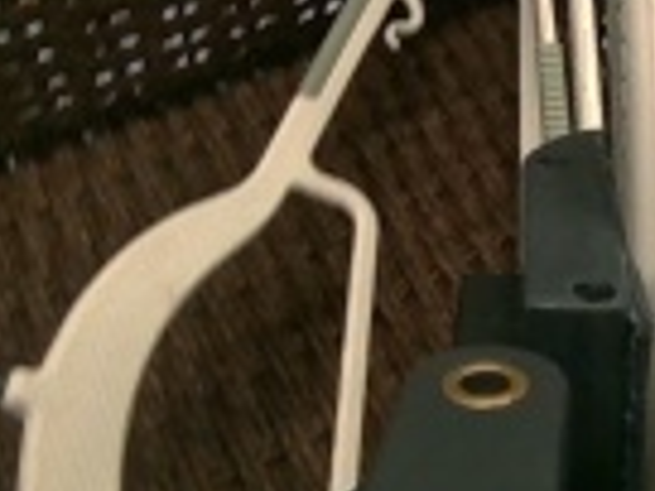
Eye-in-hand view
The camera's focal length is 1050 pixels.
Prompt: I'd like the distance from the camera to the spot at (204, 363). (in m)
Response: 0.305 m.

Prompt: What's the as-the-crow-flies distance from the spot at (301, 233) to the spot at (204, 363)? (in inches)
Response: 1.9 in.

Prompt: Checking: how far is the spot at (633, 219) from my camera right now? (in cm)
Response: 8.7 cm.

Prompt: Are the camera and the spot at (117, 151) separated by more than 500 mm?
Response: No.

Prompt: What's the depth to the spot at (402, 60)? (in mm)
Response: 364 mm.

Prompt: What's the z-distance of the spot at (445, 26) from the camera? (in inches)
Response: 14.7 in.

